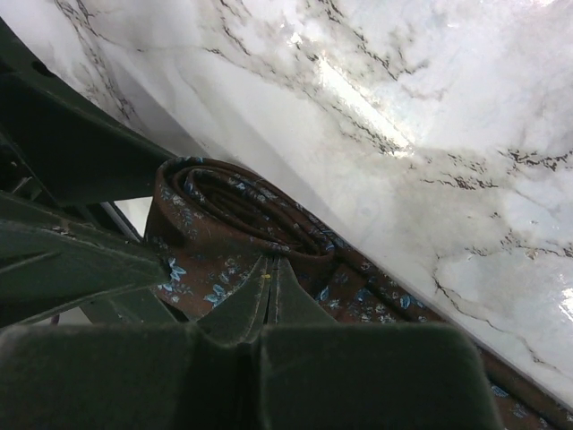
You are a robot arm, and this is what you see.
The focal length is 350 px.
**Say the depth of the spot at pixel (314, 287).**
15.1 cm.

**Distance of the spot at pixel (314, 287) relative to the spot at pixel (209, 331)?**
8.3 cm.

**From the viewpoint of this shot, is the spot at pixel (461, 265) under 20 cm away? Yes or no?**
Yes.

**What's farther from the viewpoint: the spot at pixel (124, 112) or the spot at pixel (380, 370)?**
The spot at pixel (124, 112).

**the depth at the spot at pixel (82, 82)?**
22.0 cm.

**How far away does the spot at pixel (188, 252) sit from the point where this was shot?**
14.1 cm.

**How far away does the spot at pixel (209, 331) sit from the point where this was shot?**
7.3 cm.

